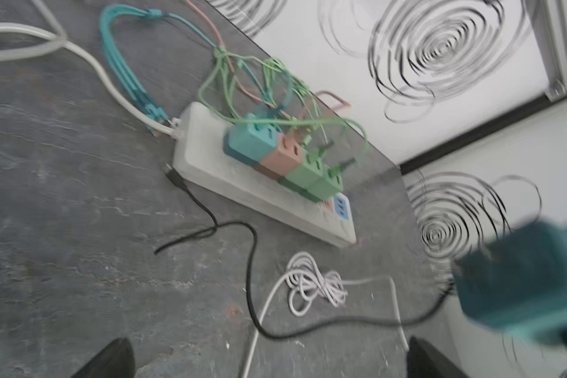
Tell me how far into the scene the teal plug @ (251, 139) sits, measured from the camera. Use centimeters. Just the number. 31.0
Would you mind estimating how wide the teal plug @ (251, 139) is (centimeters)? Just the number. 5.2
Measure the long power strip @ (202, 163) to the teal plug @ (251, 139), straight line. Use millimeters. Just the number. 54
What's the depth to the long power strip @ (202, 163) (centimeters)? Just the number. 30.0
